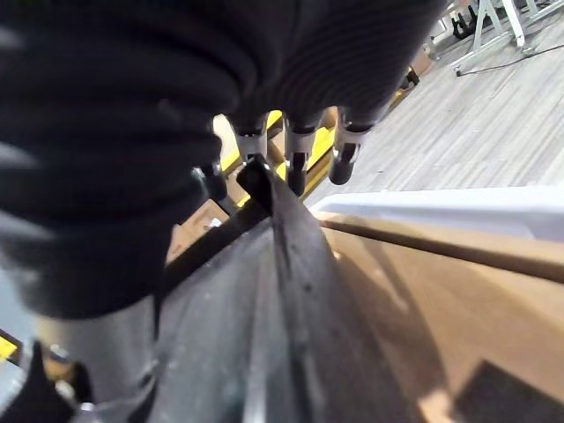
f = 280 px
How far is pixel (468,363) from where the picture was taken?
Answer: 9.3 cm.
At what distance from the camera does pixel (216,293) appear?
Answer: 15.6 cm.
Which is further off, pixel (334,404) or pixel (167,374)?
Answer: Pixel (167,374).
How much distance lies between pixel (323,387) and pixel (468,363), point to point?
Answer: 5.0 cm.
